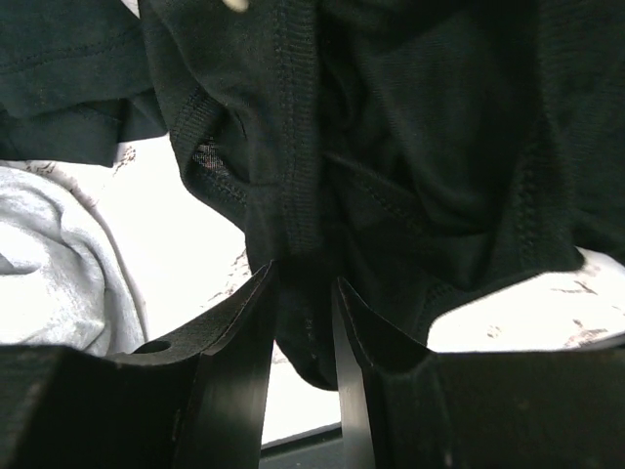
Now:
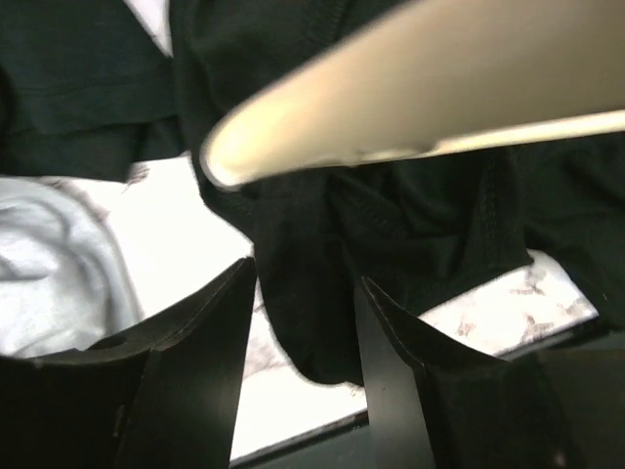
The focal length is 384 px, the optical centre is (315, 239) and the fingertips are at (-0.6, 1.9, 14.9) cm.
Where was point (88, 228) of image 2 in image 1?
[80, 215]
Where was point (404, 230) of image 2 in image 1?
[421, 221]
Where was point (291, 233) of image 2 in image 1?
[285, 225]
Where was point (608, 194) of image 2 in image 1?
out of view
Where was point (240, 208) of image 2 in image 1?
[231, 195]
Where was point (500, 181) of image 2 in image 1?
[541, 167]
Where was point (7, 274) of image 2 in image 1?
[5, 266]
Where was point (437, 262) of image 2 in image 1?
[459, 261]
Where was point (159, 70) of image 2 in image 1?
[126, 37]
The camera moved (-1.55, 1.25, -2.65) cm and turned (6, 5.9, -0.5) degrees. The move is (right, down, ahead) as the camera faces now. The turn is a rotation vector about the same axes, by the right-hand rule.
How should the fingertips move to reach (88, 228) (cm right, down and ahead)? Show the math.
Match in image 1: (80, 215)
Lens distortion: small
With the camera's turn undone = (80, 215) rotated by (-6, -5.9, 0.5) degrees = (22, 253)
Parallax in x = 22 - 88 = -66 px
Pixels from centre = 22 - 315 = -293 px
Depth = (focal length * move right - pixels from centre * move ahead) / parallax = (384 * (-1.55) - (-293) * (-2.65)) / (-66) = (-595.2 - 776.45) / (-66) = -1371.65 / (-66) = 20.8 cm
Right of the camera = (x - centre x) * depth / focal length = (88 - 315) * 20.8 / 384 = -12.3 cm
Down from the camera = (y - centre y) * depth / focal length = (228 - 239) * 20.8 / 384 = -0.6 cm
Offset = (right, down, depth) - fingertips = (-12.3, -0.6, 20.8) - (-0.6, 1.9, 14.9) = (-11.7, -2.5, 5.9) cm
Between the fingers? no
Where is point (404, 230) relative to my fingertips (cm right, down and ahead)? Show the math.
Match in image 1: (421, 221)
Lens distortion: small
With the camera's turn undone = (421, 221) rotated by (-6, -5.9, 0.5) degrees = (379, 262)
Parallax in y = 262 - 230 = 32 px
Pixels from centre = 262 - 239 = 23 px
Depth = (focal length * move down - pixels from centre * move ahead) / parallax = (384 * 1.25 - 23 * (-2.65)) / 32 = (480 - (-60.95)) / 32 = 540.95 / 32 = 16.9 cm
Right of the camera = (x - centre x) * depth / focal length = (404 - 315) * 16.9 / 384 = 3.9 cm
Down from the camera = (y - centre y) * depth / focal length = (230 - 239) * 16.9 / 384 = -0.4 cm
Offset = (right, down, depth) - fingertips = (3.9, -0.4, 16.9) - (-0.6, 1.9, 14.9) = (4.5, -2.3, 2.0) cm
Between the fingers? no
